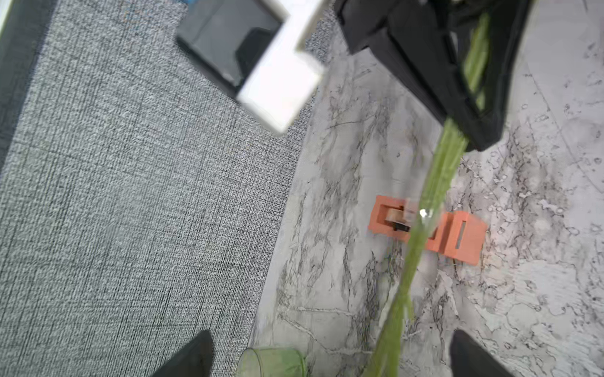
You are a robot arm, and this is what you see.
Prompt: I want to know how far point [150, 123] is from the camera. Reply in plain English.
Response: The depth of point [150, 123] is 49 centimeters.

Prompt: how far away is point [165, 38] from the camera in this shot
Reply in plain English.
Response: Looking through the camera, point [165, 38] is about 49 centimeters away.

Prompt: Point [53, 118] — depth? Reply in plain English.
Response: Relative to the camera, point [53, 118] sits at a depth of 42 centimeters.

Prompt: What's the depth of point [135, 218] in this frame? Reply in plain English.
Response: From the lens, point [135, 218] is about 49 centimeters away.

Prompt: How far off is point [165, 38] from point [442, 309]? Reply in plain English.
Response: The distance from point [442, 309] to point [165, 38] is 61 centimeters.

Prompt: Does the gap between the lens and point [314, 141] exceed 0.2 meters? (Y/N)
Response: Y.

